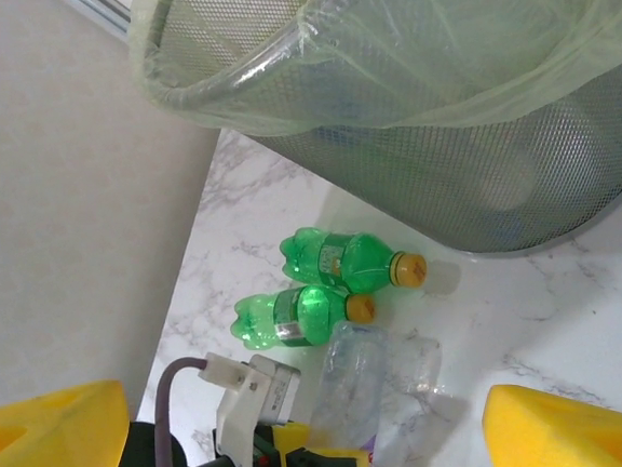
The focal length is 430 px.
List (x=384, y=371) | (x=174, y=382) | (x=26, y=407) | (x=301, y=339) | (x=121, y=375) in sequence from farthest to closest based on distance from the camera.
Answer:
1. (x=121, y=375)
2. (x=174, y=382)
3. (x=301, y=339)
4. (x=384, y=371)
5. (x=26, y=407)

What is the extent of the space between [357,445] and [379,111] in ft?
1.029

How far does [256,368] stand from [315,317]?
12.5 cm

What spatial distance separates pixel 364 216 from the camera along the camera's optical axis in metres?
0.479

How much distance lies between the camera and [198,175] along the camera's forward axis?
0.848m

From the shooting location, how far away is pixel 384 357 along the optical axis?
0.397 m

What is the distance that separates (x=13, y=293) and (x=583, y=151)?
0.698 meters

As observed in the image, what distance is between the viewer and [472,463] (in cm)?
31.4

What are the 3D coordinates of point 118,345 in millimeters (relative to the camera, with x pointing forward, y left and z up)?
(703, 325, -188)

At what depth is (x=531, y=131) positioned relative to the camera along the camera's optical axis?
0.717ft

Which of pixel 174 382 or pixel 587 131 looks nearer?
pixel 587 131

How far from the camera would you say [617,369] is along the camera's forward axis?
278mm

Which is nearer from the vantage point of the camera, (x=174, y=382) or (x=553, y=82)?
(x=553, y=82)

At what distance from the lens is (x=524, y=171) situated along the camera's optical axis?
24.5 cm

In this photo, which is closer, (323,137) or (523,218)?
(323,137)

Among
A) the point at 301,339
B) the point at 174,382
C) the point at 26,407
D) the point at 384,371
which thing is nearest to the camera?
the point at 26,407

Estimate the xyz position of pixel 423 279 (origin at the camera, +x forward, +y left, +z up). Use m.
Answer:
(0.376, -0.099, -0.041)

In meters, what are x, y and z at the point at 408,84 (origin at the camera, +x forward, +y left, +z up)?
(0.164, -0.037, 0.057)

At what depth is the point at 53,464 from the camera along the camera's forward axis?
6.7 cm

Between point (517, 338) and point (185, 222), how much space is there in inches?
25.38

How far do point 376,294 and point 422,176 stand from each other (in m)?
0.209

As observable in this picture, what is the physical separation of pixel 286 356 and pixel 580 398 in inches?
11.38

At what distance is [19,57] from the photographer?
63.4 centimetres
